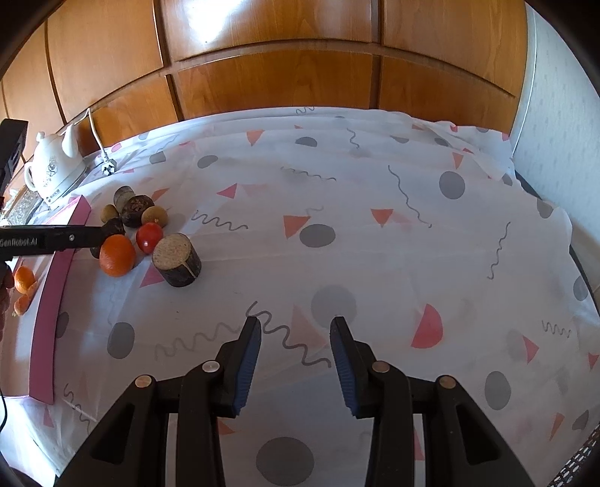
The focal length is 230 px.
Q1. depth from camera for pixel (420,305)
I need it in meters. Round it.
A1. roughly 0.15 m

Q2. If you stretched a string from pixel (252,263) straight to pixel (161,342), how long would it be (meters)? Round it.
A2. roughly 0.09 m

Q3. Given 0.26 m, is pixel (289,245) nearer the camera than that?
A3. yes

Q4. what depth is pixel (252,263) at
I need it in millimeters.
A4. roughly 180 mm

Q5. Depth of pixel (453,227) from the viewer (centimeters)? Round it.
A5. roughly 19 cm

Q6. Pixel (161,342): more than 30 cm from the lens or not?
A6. no

